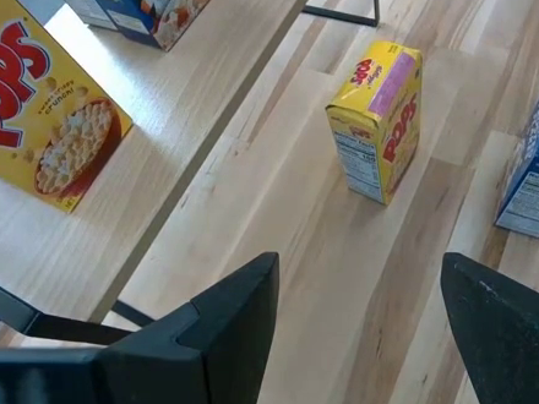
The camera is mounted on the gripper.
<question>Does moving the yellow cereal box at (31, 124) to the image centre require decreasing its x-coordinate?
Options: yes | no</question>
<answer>no</answer>
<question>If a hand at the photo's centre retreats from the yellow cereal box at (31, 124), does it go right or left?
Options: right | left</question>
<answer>right</answer>
